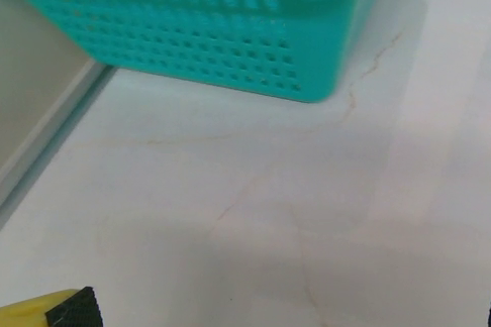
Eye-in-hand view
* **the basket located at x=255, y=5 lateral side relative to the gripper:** Left.
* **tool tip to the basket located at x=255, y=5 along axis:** 4.9 in.
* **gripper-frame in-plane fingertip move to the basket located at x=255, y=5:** 0.6 in to the left; 2.3 in up.
